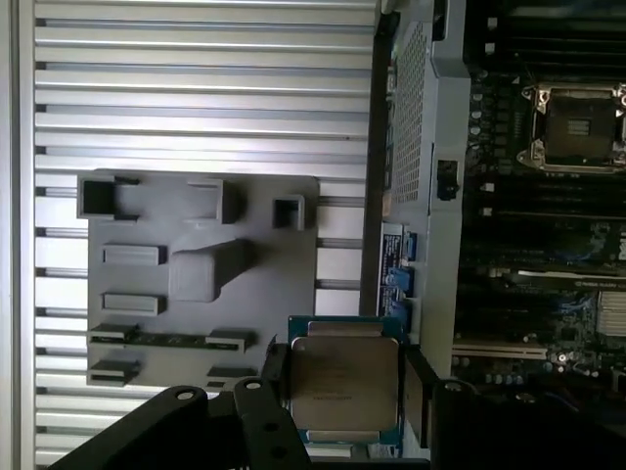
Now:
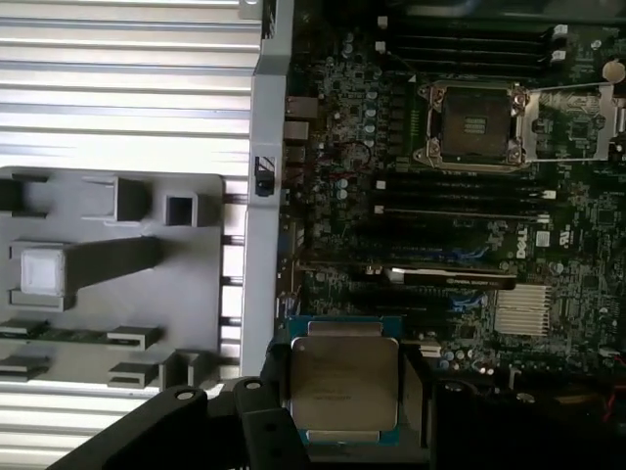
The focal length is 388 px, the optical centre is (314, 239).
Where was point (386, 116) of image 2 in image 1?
[490, 118]
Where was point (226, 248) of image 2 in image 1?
[320, 250]
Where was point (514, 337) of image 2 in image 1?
[617, 339]
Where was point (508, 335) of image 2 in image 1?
[610, 337]
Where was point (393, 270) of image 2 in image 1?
[519, 273]
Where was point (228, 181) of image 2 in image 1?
[322, 183]
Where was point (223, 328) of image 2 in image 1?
hidden
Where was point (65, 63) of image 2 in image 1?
[157, 64]
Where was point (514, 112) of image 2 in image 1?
[618, 113]
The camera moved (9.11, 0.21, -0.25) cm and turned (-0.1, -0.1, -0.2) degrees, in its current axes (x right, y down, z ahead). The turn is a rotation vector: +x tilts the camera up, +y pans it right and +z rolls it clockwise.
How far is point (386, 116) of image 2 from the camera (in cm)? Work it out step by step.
Same point in image 1: (490, 118)
Lens distortion: small
Corrected for the turn = (490, 118) rotated by (0.1, 0.1, 0.2) degrees = (491, 118)
Shift in x = 491 - 386 = 105 px
Pixels from centre = 491 - 314 = 177 px
Depth = (focal length × move right - pixels from centre × move ahead) / shift = (388 × 9.11 - 177 × (-0.25)) / 105 = (3534.68 - (-44.25)) / 105 = 3578.93 / 105 = 34.1 cm
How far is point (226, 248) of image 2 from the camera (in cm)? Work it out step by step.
Same point in image 1: (320, 250)
Lens distortion: small
Corrected for the turn = (320, 250) rotated by (0.1, 0.1, 0.2) degrees = (321, 249)
Shift in x = 321 - 226 = 95 px
Pixels from centre = 321 - 314 = 7 px
Depth = (focal length × move right - pixels from centre × move ahead) / shift = (388 × 9.11 - 7 × (-0.25)) / 95 = (3534.68 - (-1.75)) / 95 = 3536.43 / 95 = 37.2 cm
